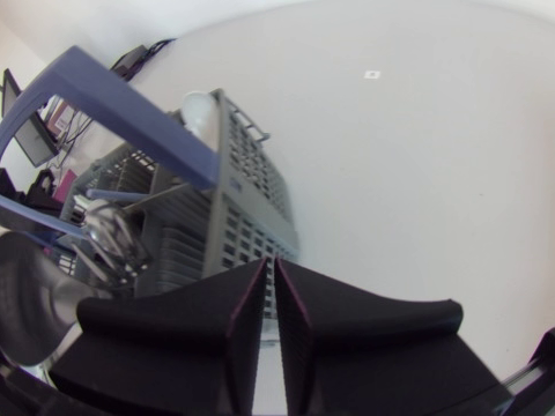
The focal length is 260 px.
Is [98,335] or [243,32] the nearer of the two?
[98,335]

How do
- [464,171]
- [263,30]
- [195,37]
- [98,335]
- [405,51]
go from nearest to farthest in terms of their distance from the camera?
1. [98,335]
2. [464,171]
3. [405,51]
4. [263,30]
5. [195,37]

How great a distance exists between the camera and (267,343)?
0.614 ft

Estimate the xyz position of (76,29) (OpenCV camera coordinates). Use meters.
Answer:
(-1.038, -0.905, 0.810)

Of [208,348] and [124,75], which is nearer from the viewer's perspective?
[208,348]

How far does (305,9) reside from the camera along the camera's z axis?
0.425 m

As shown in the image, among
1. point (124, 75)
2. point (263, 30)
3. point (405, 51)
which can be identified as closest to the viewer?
point (405, 51)

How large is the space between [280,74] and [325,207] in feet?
0.743

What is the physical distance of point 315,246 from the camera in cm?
21.4

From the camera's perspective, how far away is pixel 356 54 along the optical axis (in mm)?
296

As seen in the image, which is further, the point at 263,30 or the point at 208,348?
the point at 263,30

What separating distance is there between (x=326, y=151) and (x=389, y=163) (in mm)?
63

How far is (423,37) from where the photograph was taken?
262 mm

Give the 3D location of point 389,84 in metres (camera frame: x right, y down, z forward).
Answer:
(0.126, -0.136, 0.252)

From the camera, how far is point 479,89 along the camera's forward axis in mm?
199

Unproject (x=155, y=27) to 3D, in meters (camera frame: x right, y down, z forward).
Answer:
(-0.434, -0.638, 0.696)

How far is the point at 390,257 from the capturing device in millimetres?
183

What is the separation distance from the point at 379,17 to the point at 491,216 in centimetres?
35.2

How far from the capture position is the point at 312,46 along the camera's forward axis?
34.5cm

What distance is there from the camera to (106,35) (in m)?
0.813

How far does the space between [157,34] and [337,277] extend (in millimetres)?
992

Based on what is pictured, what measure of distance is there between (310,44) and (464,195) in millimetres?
318

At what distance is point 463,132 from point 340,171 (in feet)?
0.419
